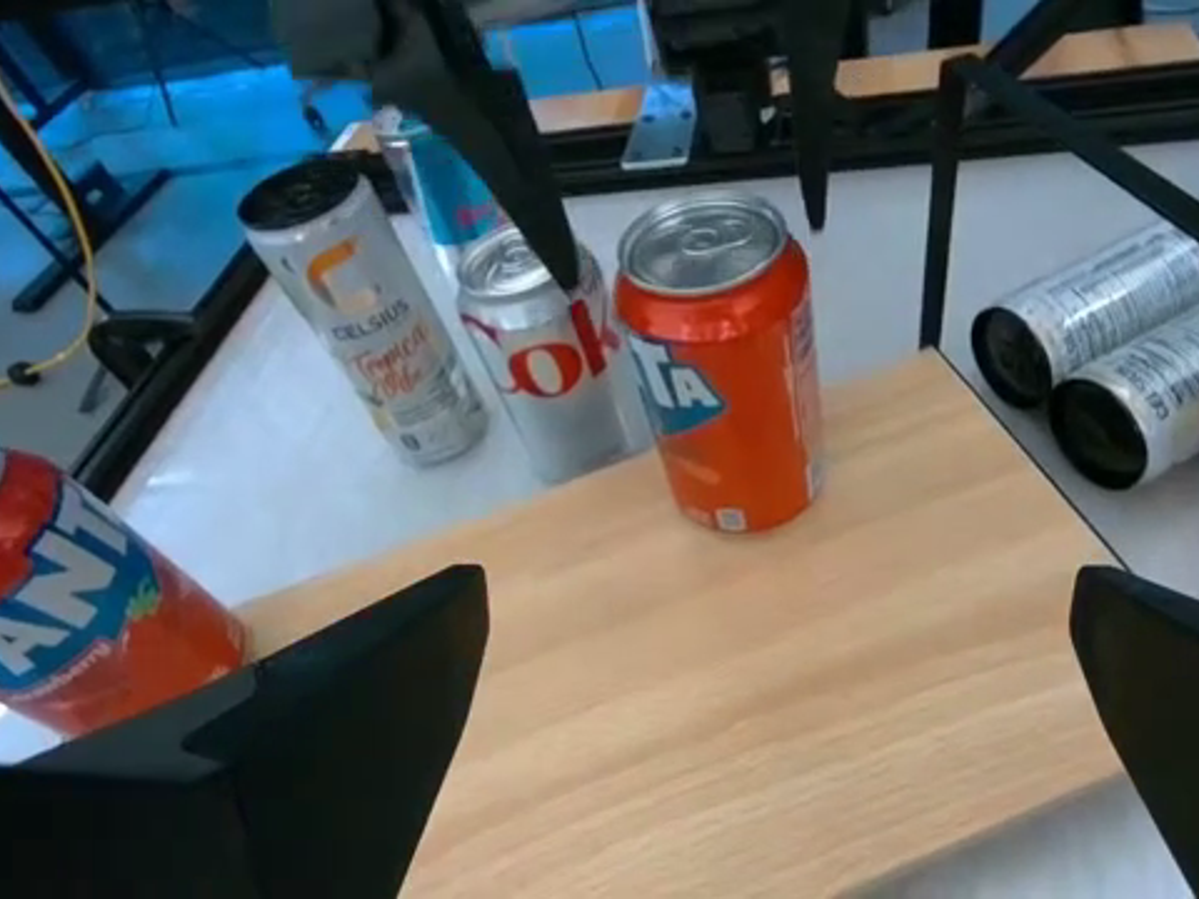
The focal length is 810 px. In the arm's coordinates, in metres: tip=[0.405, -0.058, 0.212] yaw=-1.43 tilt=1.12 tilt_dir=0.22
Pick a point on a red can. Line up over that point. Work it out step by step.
Red can: pixel (46, 608)
Where the gripper would land: below the image
Offset right in the image ≈ -0.227 m
Offset up in the image ≈ 0.075 m
Image right, in the arm's axes = (cos(yaw), sin(yaw)) = (cos(-1.43), sin(-1.43)) = (0.140, -0.990)
Image up, in the arm's axes = (-sin(yaw), cos(yaw)) = (0.990, 0.140)
Move = offset right × image right + offset up × image up = -0.227 × (0.140, -0.990) + 0.075 × (0.990, 0.140) = (0.042, 0.235) m
Goal = tip + move = (0.405, -0.058) + (0.042, 0.235) = (0.447, 0.177) m
Length of the move = √(0.042² + 0.235²) = 0.239 m
Lined up before moving (within 0.02 m)? 0.239 ≥ 0.02, so no
